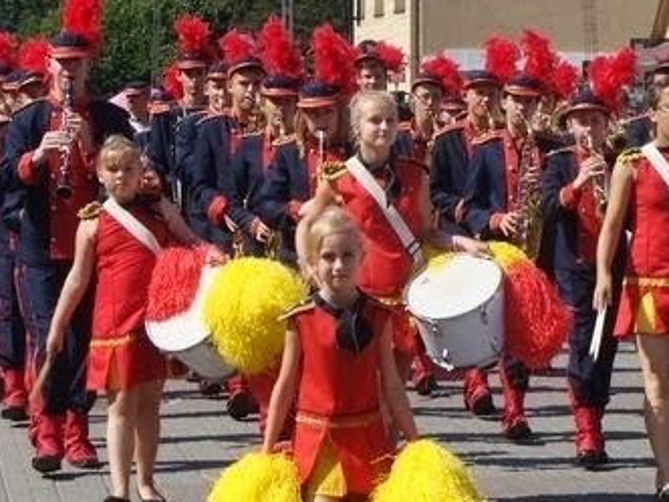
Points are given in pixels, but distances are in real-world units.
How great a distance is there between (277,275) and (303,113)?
2.11m

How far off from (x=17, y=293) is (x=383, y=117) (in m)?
3.88

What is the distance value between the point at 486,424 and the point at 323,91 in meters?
3.75

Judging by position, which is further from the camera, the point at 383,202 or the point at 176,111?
the point at 176,111

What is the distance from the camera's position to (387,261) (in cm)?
1102

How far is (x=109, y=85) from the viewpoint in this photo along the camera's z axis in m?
57.8

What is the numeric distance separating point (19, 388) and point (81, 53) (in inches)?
117

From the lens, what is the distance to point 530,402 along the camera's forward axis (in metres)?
15.9

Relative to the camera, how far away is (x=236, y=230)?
14.0m

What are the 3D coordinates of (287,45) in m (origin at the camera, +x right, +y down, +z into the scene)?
(-0.25, -1.09, 13.14)

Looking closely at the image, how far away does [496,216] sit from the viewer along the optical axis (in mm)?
12982

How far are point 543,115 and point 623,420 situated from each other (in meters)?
2.19

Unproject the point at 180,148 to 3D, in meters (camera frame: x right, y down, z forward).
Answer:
(-1.01, -0.67, 16.18)

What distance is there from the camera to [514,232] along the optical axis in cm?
1301

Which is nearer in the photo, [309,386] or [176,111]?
[309,386]

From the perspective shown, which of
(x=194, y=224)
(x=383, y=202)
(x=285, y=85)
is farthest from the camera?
(x=194, y=224)

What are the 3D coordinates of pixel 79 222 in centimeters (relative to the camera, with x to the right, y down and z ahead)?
(-121, -13, 1179)

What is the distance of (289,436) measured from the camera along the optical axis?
836 cm

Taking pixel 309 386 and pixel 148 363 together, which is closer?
pixel 309 386

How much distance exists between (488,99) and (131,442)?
151 inches

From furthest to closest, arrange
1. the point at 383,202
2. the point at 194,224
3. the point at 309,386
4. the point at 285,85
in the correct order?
the point at 194,224
the point at 285,85
the point at 383,202
the point at 309,386

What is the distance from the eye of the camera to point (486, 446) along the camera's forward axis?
13499mm

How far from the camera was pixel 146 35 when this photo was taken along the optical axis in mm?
64564
